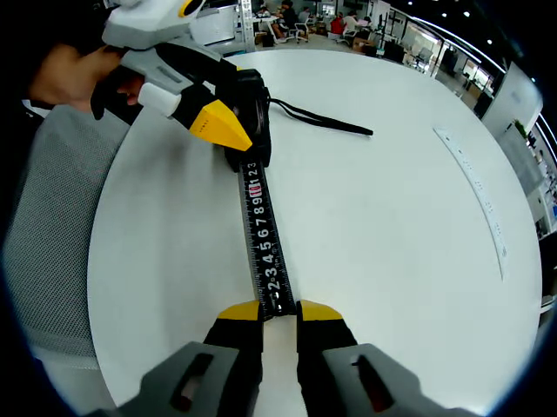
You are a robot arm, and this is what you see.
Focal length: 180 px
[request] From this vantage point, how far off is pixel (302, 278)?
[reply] 13.5 centimetres from the camera.
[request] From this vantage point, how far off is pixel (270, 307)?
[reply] 10.5 centimetres from the camera.
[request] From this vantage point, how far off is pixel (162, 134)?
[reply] 22.1 centimetres from the camera.
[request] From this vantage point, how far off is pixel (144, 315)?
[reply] 11.6 centimetres from the camera.
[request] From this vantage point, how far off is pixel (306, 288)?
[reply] 13.2 centimetres from the camera.
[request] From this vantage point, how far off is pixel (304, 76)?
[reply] 28.8 centimetres from the camera.
